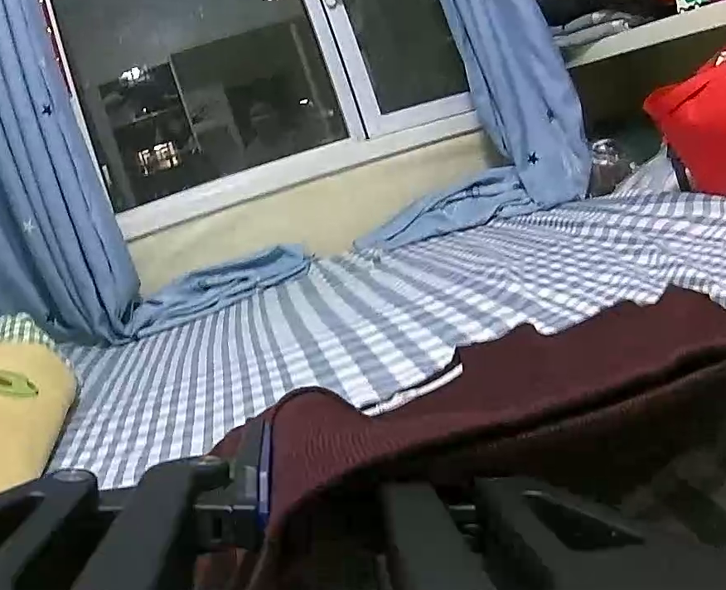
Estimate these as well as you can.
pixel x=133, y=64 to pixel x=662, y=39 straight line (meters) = 1.51
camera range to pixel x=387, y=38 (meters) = 1.85
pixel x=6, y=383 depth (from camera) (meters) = 0.84
